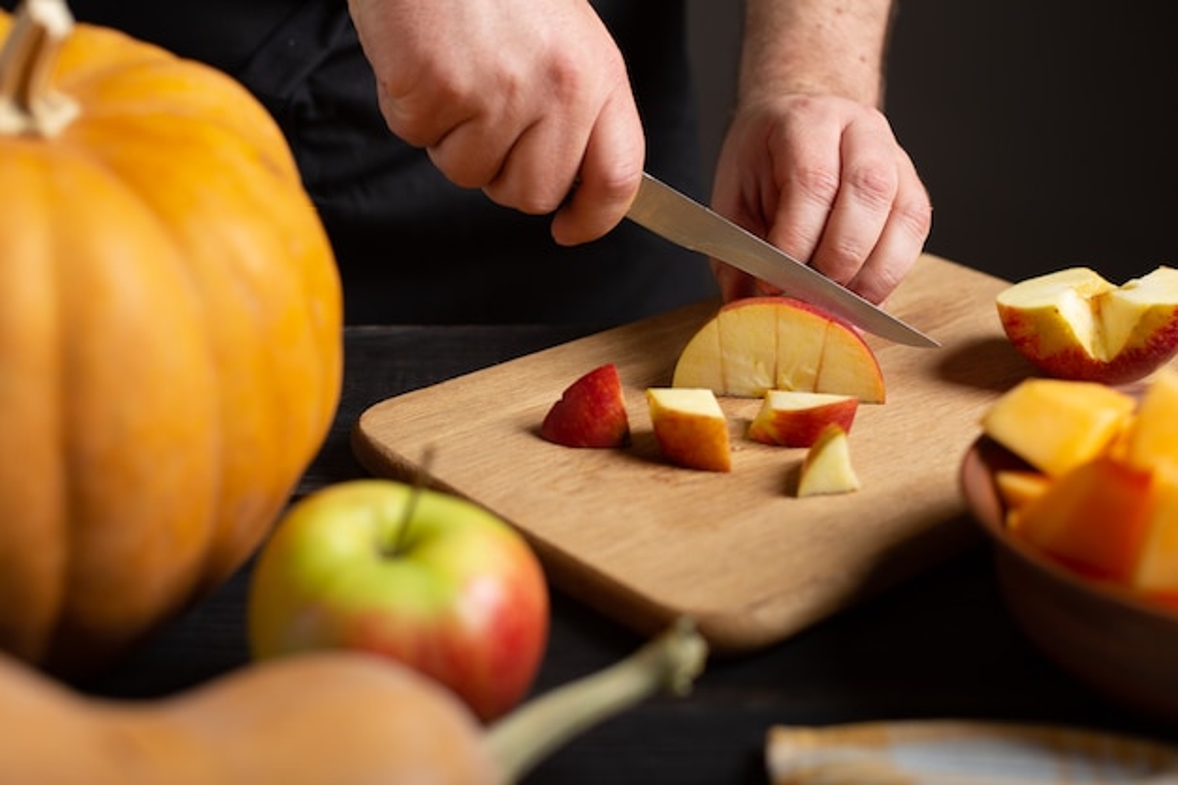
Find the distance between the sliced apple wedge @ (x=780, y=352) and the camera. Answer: 95.7 centimetres
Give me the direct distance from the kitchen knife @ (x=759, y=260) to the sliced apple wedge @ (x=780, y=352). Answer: 4.6 centimetres
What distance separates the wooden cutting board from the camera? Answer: 84.5 centimetres
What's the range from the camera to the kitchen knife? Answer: 98.2 centimetres
